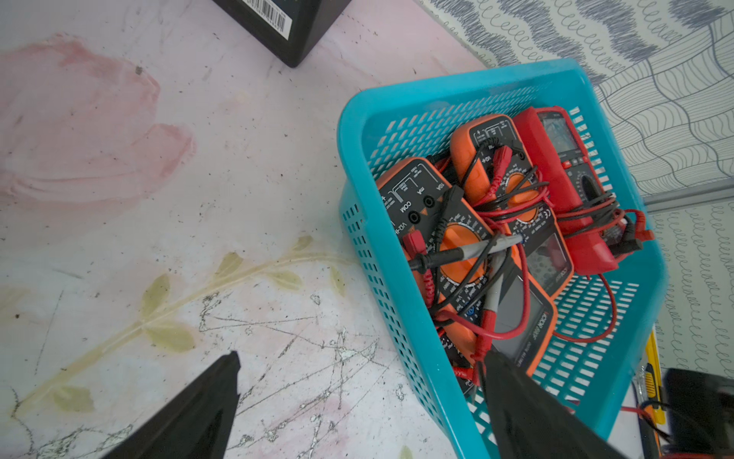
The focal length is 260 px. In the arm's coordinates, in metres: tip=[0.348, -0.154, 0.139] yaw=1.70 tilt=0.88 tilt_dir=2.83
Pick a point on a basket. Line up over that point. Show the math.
Basket: at (398, 121)
Spot straight below the gripper: (289, 337)
Error right in the picture ≈ 0.039 m
Error up in the picture ≈ 0.129 m
Picture right, in the arm's axes = (cos(yaw), sin(yaw)) = (cos(1.70), sin(1.70)) = (-0.129, 0.992)
Picture up, in the arm's axes = (-sin(yaw), cos(yaw)) = (-0.992, -0.129)
Move = error right * picture right + error up * picture up = 0.039 * (-0.129, 0.992) + 0.129 * (-0.992, -0.129) = (-0.133, 0.022) m
Target = tip + move = (0.348, -0.154) + (-0.133, 0.022) = (0.215, -0.132) m
Length of the move = sqrt((-0.133)^2 + 0.022^2) = 0.135 m
Already lined up (within 0.02 m)? 0.135 >= 0.02, so no
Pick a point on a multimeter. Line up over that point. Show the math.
Multimeter: at (549, 259)
Spot straight below the gripper: (289, 337)
Error right in the picture ≈ 0.226 m
Error up in the picture ≈ 0.061 m
Picture right, in the arm's axes = (cos(yaw), sin(yaw)) = (cos(1.70), sin(1.70)) = (-0.129, 0.992)
Picture up, in the arm's axes = (-sin(yaw), cos(yaw)) = (-0.992, -0.129)
Move = error right * picture right + error up * picture up = 0.226 * (-0.129, 0.992) + 0.061 * (-0.992, -0.129) = (-0.090, 0.216) m
Target = tip + move = (0.348, -0.154) + (-0.090, 0.216) = (0.258, 0.062) m
Length of the move = sqrt((-0.090)^2 + 0.216^2) = 0.234 m
Already lined up (within 0.02 m)? 0.234 >= 0.02, so no
